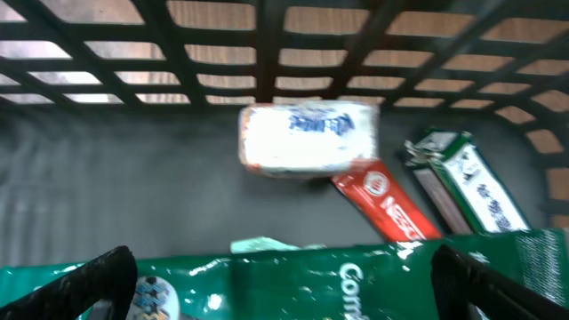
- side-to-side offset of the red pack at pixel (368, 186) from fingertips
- Around 5.3 centimeters right.
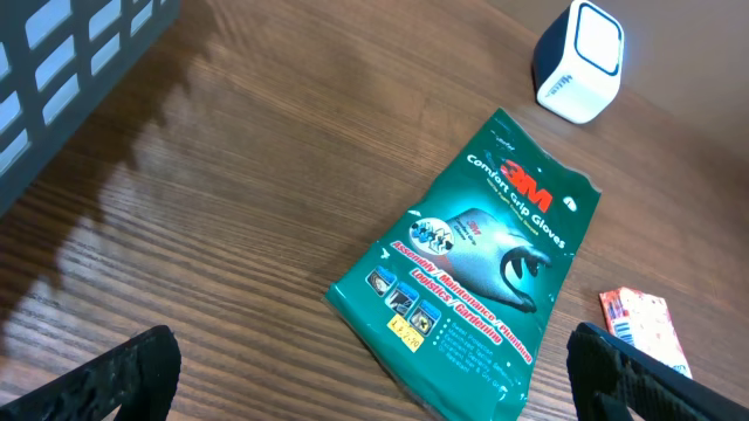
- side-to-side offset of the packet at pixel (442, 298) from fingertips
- Around 4.2 centimeters right.
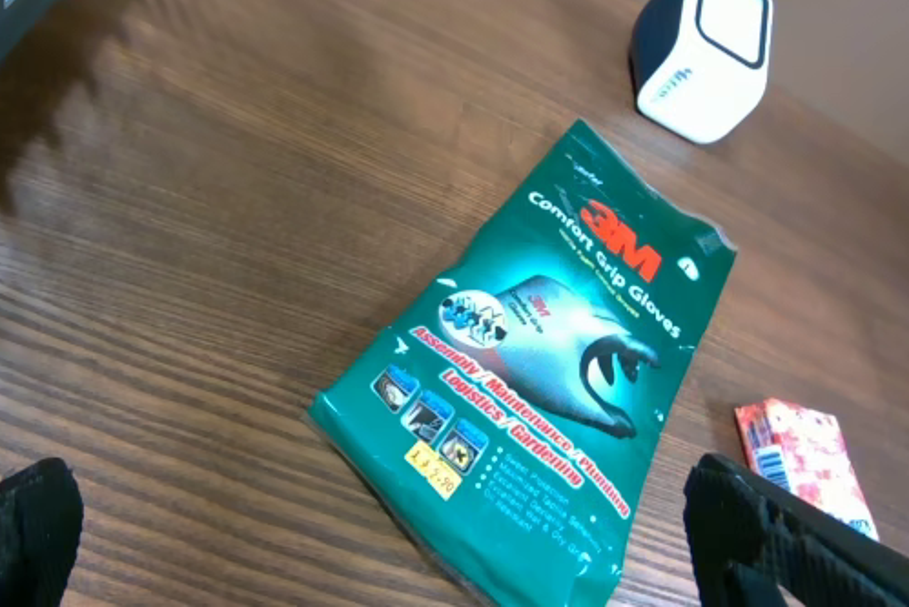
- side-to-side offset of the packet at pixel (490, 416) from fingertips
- Around 4.2 centimeters right.
